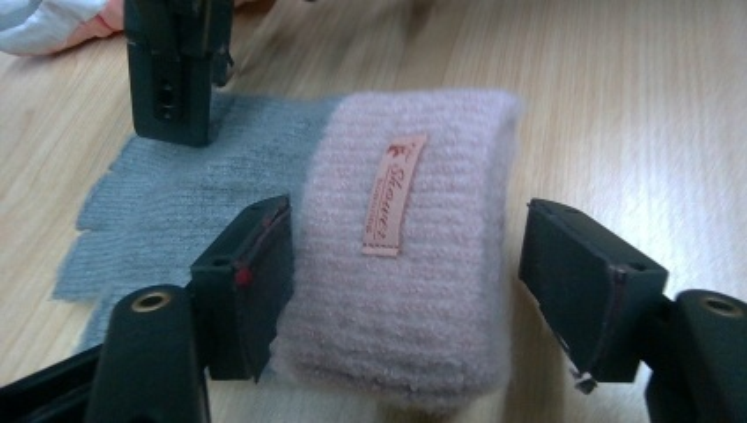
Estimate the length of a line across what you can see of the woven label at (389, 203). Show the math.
True size: about 3.5 cm
Endpoints: (377, 254), (405, 138)
Apparent size = sqrt((405 - 377)^2 + (254 - 138)^2) = 119 px
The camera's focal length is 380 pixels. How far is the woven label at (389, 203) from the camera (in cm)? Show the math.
Depth = focal length * true size / apparent size = 380 * 3.5 / 119 = 11.2 cm
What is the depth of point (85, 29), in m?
0.217
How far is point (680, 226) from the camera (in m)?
0.103
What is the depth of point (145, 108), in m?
0.134
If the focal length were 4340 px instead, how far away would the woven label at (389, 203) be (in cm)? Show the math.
Depth = focal length * true size / apparent size = 4340 * 3.5 / 119 = 127.6 cm
